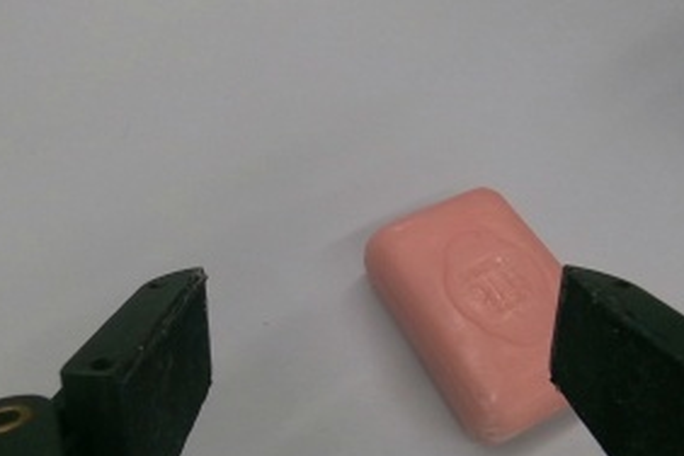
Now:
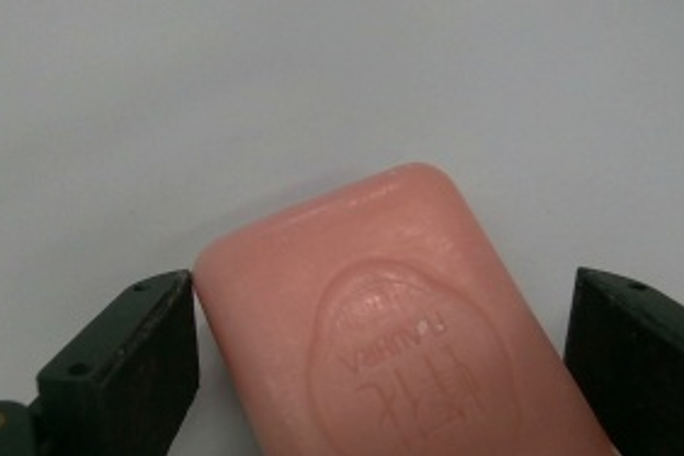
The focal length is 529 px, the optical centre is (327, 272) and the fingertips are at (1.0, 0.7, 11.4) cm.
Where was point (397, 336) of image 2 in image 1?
[487, 264]
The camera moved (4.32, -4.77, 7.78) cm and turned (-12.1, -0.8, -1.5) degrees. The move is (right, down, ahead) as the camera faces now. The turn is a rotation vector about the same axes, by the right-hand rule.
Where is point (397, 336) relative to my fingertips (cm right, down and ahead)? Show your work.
Same point in image 1: (487, 264)
Lens distortion: small
Corrected for the turn = (487, 264) rotated by (12.1, 0.8, 1.5) degrees = (501, 154)
Parallax in y = 154 - 336 = -182 px
Pixels from centre = 154 - 272 = -118 px
Depth = (focal length * move down - pixels from centre * move ahead) / parallax = (529 * (-4.77) - (-118) * 7.78) / (-182) = (-2523.33 - (-918.04)) / (-182) = -1605.29 / (-182) = 8.8 cm
Right of the camera = (x - centre x) * depth / focal length = (397 - 327) * 8.8 / 529 = 1.2 cm
Down from the camera = (y - centre y) * depth / focal length = (336 - 272) * 8.8 / 529 = 1.1 cm
Offset = (right, down, depth) - fingertips = (1.2, 1.1, 8.8) - (1.0, 0.7, 11.4) = (0.2, 0.4, -2.6) cm
Would the fingertips close on that exact spot? maybe
